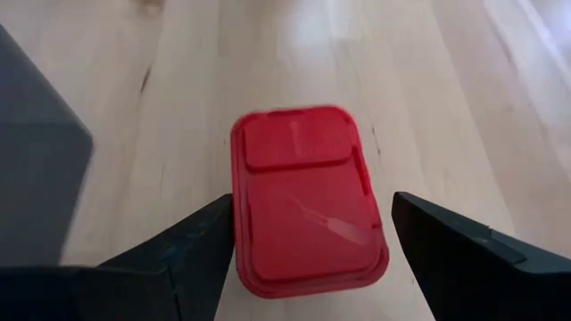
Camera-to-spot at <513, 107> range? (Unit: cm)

21.3

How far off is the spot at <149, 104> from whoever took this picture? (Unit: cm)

20.8

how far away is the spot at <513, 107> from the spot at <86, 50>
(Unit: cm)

33.1

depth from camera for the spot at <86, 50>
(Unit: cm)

22.9

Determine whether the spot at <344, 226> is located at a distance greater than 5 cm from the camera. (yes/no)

yes

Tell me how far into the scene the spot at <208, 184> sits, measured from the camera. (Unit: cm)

18.3

